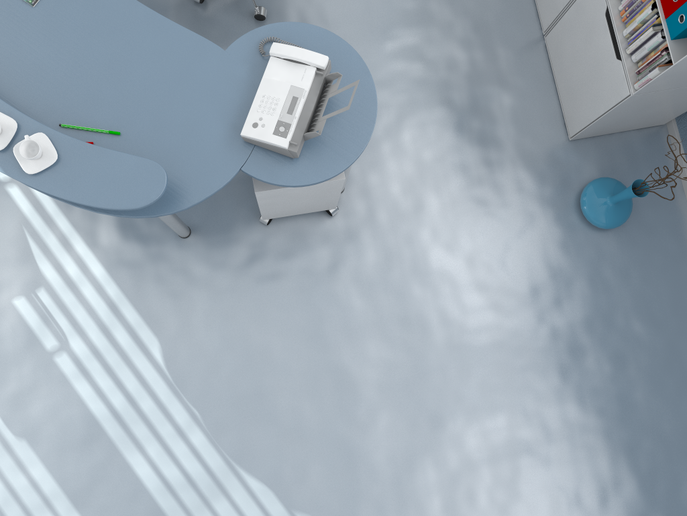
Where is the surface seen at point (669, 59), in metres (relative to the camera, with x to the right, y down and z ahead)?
(1.24, -0.75, 2.27)

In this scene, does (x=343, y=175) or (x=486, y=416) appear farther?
(x=486, y=416)

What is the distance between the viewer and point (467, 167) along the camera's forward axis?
297cm

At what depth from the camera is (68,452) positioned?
2.65 m

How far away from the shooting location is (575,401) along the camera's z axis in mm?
2859

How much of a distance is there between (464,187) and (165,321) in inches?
62.2

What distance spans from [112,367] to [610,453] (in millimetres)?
2373

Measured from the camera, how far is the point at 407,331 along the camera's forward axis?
112 inches

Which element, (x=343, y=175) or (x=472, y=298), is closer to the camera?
(x=343, y=175)

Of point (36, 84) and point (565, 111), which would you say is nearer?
point (36, 84)

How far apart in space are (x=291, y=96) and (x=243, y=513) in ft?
6.01

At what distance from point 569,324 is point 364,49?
1708 millimetres

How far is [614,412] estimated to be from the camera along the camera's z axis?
2866mm

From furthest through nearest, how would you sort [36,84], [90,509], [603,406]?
[603,406] > [90,509] > [36,84]

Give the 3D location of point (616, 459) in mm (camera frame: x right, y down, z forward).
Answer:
(1301, 959, 2838)

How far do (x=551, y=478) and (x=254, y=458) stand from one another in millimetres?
1395

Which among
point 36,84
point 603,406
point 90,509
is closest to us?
point 36,84

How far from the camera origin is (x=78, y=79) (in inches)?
82.8

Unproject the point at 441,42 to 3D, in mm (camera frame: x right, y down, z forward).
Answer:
(500, -1102, 3050)

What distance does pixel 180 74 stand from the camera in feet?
7.01

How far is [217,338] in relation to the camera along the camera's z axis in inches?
109

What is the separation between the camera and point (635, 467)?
9.32 ft

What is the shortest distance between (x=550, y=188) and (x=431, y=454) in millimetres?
1429
